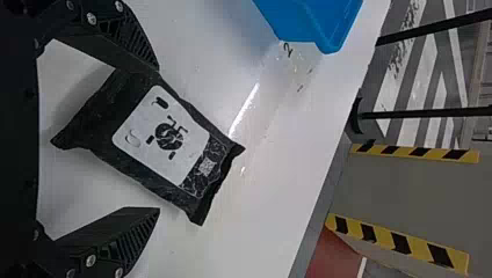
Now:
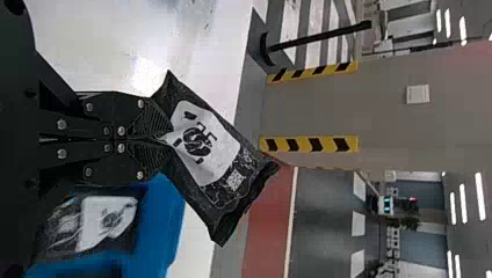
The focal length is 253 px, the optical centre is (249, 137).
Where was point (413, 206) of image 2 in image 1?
out of view
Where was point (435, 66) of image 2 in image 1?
out of view
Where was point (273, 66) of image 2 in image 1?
[360, 135]
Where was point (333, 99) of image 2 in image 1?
[435, 192]
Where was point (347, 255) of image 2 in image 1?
out of view
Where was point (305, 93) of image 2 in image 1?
[397, 175]
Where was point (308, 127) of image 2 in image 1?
[393, 219]
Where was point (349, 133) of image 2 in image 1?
[454, 246]
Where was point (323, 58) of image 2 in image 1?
[420, 135]
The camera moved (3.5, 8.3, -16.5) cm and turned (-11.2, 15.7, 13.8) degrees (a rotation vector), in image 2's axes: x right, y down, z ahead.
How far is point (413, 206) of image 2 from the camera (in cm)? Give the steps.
In image 1: out of view, so can't triangulate
Depth by eye ≈ 1036.9 cm
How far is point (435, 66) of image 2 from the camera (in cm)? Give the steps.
In image 1: out of view, so can't triangulate
Depth by eye ≈ 162.7 cm
